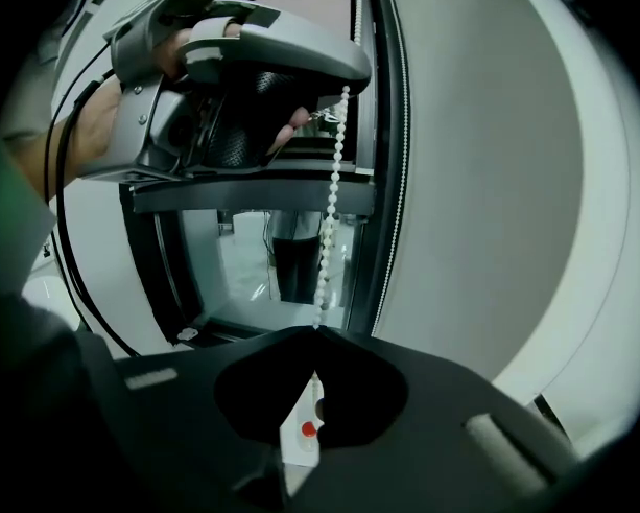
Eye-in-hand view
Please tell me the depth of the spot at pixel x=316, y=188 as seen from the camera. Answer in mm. 286 millimetres
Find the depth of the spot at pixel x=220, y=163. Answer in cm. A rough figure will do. 9 centimetres
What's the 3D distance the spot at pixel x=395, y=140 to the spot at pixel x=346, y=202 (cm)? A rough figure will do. 14 centimetres
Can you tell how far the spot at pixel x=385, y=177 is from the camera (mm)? 226 millimetres
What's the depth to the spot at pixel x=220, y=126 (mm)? 75 millimetres
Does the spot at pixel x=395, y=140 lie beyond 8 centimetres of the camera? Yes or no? yes
